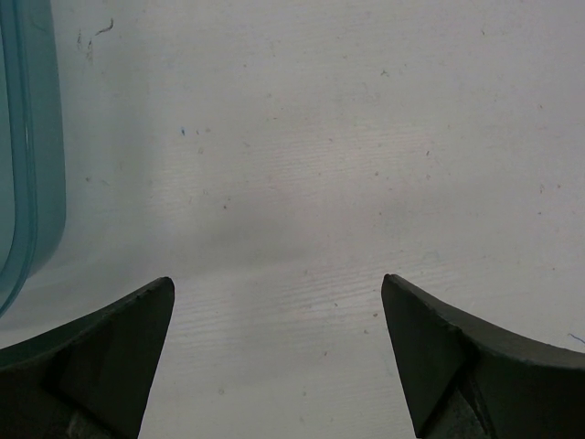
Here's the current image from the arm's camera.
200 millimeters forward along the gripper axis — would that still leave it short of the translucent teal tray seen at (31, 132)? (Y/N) N
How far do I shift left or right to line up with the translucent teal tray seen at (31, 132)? Estimate: 12.7 centimeters left.
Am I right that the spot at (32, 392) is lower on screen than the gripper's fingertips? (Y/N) Y.
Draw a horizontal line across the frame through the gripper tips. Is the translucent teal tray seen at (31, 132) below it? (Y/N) N.
